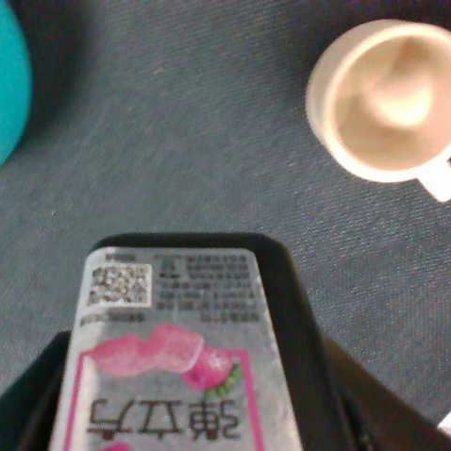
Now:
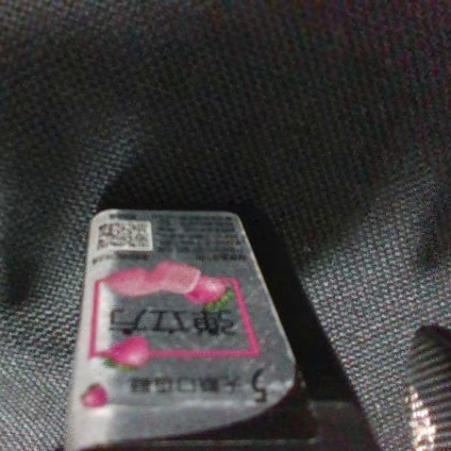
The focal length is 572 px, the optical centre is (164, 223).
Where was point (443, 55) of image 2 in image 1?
out of view
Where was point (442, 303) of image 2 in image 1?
out of view
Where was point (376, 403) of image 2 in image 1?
out of view
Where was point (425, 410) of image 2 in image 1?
out of view
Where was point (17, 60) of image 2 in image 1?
out of view
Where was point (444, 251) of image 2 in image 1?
out of view
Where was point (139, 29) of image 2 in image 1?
out of view
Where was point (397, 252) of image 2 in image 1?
out of view
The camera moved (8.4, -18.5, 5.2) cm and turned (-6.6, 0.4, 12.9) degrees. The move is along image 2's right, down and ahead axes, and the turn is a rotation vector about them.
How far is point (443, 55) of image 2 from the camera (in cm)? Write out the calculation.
Same point in image 1: out of view, so can't triangulate
Estimated depth: about 11.9 cm
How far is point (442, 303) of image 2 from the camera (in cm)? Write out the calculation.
Same point in image 1: out of view, so can't triangulate
Estimated depth: about 15.0 cm
